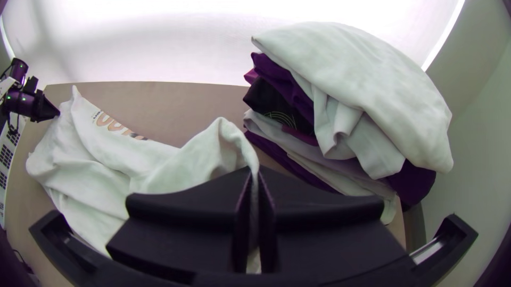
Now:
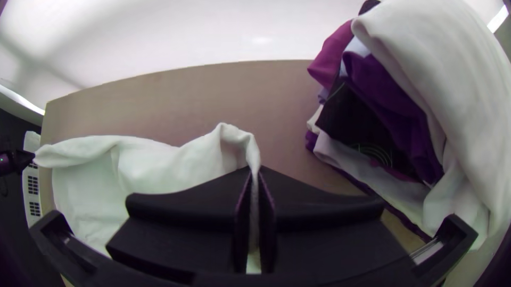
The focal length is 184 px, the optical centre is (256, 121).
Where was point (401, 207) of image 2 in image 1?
[320, 173]
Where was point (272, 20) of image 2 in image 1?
[235, 61]
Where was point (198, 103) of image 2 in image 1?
[177, 103]
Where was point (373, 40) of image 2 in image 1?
[256, 42]
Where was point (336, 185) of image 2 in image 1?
[266, 164]
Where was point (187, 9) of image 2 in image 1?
[183, 44]
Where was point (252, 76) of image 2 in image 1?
[216, 92]
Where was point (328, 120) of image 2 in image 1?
[249, 94]
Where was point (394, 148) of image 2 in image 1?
[292, 111]
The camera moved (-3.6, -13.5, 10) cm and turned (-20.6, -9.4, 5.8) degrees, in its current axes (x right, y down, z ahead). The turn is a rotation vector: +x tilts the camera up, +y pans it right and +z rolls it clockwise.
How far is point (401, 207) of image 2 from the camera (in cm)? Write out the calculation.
Match in image 1: (320, 173)
Lens distortion: too large to triangulate
Estimated depth ≈ 15.6 cm
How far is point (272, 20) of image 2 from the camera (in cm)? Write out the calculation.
Match in image 1: (235, 61)
Lens distortion: too large to triangulate
Estimated depth ≈ 27.4 cm
